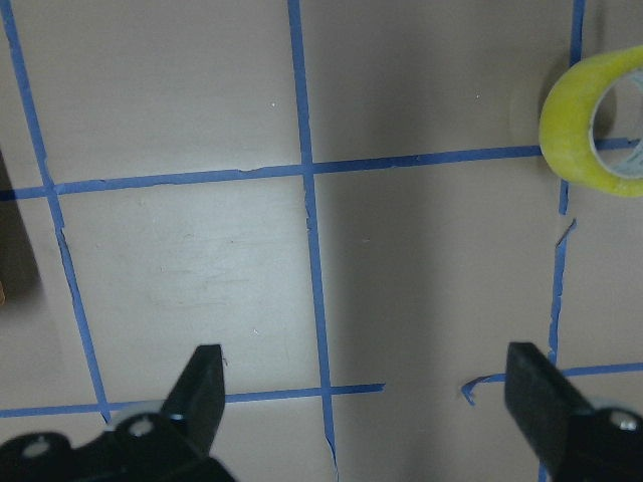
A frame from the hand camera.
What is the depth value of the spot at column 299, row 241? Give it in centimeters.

43.9 cm

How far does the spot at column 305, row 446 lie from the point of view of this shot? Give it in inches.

19.3 in

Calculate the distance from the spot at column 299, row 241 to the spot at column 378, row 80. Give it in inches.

6.3 in

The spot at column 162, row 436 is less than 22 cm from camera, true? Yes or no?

yes

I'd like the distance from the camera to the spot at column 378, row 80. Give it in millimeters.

406 mm

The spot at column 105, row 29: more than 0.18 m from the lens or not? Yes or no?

yes

